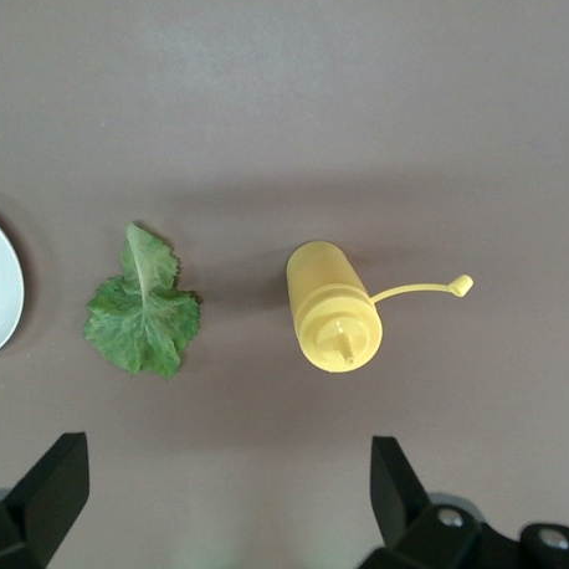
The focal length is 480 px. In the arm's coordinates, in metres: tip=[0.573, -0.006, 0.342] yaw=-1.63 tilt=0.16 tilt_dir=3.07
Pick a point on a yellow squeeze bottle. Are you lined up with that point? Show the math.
Yellow squeeze bottle: at (336, 319)
Where the gripper would land: (252, 239)
Offset right in the picture ~ 0.062 m
Offset up in the picture ~ -0.024 m
Picture right, in the arm's axes = (cos(yaw), sin(yaw)) = (cos(-1.63), sin(-1.63)) = (-0.059, -0.998)
Picture up, in the arm's axes = (-sin(yaw), cos(yaw)) = (0.998, -0.059)
Move = offset right * picture right + offset up * picture up = 0.062 * (-0.059, -0.998) + (-0.024) * (0.998, -0.059) = (-0.028, -0.060) m
New position = tip + move = (0.573, -0.006) + (-0.028, -0.060) = (0.545, -0.066) m
Length of the move = sqrt((-0.028)**2 + (-0.060)**2) = 0.066 m
Lined up (within 0.02 m)? 0.066 >= 0.02, so no
